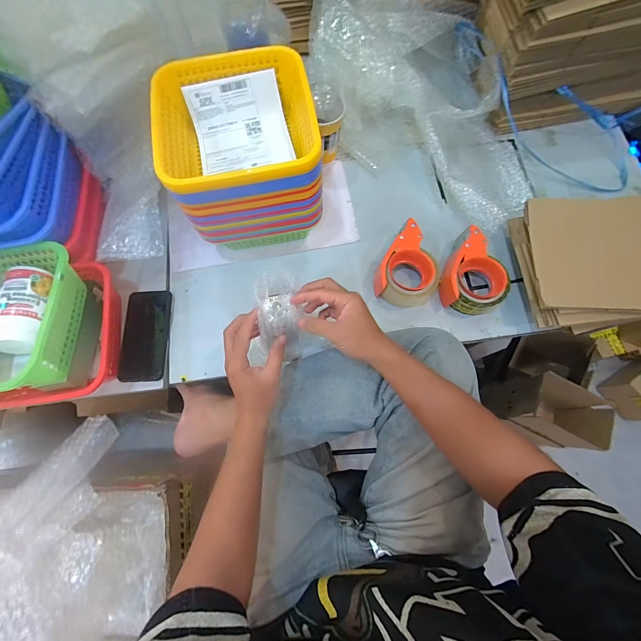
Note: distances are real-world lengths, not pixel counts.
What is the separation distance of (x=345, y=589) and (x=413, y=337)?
1.067ft

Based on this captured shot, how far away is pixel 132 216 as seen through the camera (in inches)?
19.89

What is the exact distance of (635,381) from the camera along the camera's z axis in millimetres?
1149

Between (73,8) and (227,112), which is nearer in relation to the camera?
(73,8)

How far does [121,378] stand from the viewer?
0.56 meters

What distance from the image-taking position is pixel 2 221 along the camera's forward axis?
0.43m

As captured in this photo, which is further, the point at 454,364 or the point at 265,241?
the point at 265,241

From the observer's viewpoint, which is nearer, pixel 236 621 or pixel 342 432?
pixel 236 621

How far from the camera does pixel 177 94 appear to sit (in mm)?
490

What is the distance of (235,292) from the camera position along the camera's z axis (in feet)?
1.98

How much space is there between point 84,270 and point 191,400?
295 mm

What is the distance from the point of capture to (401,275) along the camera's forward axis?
1.985ft

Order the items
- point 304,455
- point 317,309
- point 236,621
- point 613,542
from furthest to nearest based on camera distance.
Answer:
1. point 304,455
2. point 317,309
3. point 236,621
4. point 613,542

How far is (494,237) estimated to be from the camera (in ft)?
2.02

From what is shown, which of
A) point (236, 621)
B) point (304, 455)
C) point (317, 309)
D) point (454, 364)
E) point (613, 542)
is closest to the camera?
point (613, 542)

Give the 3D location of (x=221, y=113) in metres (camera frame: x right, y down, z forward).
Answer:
(-0.164, -0.341, 0.517)

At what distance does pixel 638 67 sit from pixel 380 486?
0.89 meters

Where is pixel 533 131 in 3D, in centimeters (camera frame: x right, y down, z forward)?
(46.6, -41.3, 68.6)

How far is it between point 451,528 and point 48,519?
0.58 metres

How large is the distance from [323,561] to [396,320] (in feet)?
1.27

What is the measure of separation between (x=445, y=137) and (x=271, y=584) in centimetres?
81.0

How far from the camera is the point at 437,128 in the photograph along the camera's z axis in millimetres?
596

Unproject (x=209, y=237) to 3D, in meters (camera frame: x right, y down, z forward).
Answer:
(-0.192, -0.143, 0.542)
